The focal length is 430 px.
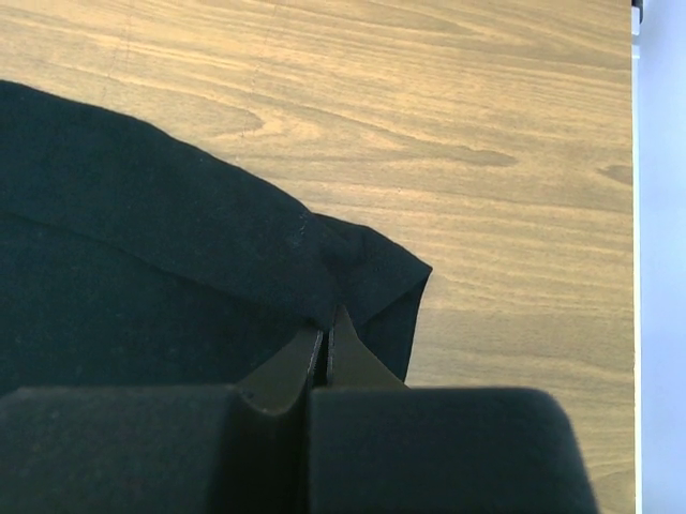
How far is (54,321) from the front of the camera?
179 mm

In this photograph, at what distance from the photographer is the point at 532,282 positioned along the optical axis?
0.716ft

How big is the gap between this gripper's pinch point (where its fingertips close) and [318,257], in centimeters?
4.7

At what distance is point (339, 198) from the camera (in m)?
0.212

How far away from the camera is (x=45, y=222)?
186 millimetres

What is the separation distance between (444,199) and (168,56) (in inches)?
6.23

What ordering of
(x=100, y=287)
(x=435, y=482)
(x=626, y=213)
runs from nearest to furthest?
(x=435, y=482) < (x=100, y=287) < (x=626, y=213)

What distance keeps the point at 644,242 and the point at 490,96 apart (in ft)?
0.474

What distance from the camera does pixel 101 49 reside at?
20.8 centimetres

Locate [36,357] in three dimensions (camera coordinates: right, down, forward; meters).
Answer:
(-0.129, 0.041, 0.176)

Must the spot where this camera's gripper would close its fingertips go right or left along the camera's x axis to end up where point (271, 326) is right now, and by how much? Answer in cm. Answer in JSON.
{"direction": "left", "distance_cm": 2.8}

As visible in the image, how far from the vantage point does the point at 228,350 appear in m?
0.189

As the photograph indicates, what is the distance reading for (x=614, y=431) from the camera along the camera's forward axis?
210 millimetres

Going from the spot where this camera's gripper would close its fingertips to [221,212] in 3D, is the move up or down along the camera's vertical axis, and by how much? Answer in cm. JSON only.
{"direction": "up", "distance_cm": 4.0}

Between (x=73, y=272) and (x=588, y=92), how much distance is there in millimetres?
289

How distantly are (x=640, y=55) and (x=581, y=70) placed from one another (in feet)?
0.257

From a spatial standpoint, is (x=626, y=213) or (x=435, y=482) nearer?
(x=435, y=482)

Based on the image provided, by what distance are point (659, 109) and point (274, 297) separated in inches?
10.95

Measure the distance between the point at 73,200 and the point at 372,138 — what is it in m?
0.144

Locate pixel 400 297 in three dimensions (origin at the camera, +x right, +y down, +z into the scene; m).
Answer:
(0.027, 0.018, 0.205)

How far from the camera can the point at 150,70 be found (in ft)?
0.688

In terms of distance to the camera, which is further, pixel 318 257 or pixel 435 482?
pixel 318 257

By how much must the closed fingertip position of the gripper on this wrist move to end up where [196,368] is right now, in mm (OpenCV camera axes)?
(-60, 29, 37)

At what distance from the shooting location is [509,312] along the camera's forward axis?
214 millimetres

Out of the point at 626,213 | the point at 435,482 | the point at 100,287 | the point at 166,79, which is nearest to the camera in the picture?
the point at 435,482

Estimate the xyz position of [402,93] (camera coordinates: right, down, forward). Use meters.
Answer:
(0.031, -0.090, 0.228)

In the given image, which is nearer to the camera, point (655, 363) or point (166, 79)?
point (166, 79)
